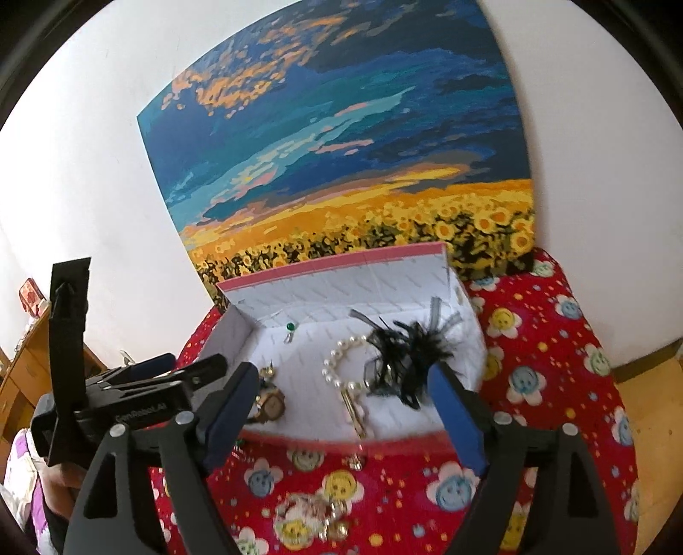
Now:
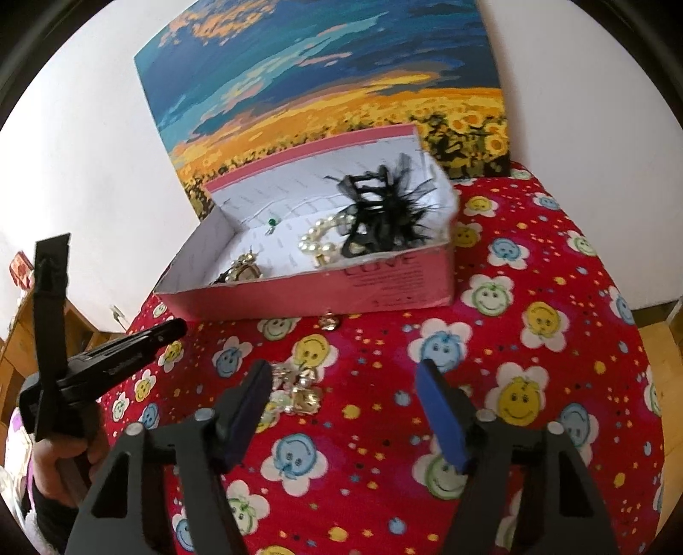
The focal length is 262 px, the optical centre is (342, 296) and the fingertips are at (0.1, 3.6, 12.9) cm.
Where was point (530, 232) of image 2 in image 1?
[550, 355]
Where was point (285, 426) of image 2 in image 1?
[319, 548]
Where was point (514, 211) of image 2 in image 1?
[536, 327]
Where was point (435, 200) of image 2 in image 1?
[461, 334]
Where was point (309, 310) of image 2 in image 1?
[336, 447]
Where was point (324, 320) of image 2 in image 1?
[351, 458]
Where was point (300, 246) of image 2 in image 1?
[323, 374]
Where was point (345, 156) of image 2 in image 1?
[367, 271]
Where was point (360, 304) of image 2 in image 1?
[384, 447]
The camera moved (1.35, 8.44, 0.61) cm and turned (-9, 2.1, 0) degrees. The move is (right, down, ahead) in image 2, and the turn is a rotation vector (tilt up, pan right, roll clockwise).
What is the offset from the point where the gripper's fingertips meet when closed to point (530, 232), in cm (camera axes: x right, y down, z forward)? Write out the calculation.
Same point in image 1: (550, 355)
Lens distortion: too large to triangulate
Depth ≈ 19.1 cm
Right of the camera ≈ 17.4 cm
Down from the camera ≈ -5.9 cm
Offset = (right, down, depth) - fingertips = (17.4, -5.9, 19.1) - (0.1, 3.6, 12.9) = (17.3, -9.5, 6.2) cm
If I closed now, would that point be between the fingertips? no
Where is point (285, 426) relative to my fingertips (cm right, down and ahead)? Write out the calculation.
Same point in image 1: (319, 548)
Lens distortion: too large to triangulate
Depth ≈ 14.9 cm
Right of the camera ≈ -3.6 cm
Down from the camera ≈ 8.3 cm
Offset = (right, down, depth) - fingertips = (-3.6, 8.3, 14.9) - (0.1, 3.6, 12.9) = (-3.7, 4.7, 2.0) cm
If I closed now, would that point be between the fingertips? no
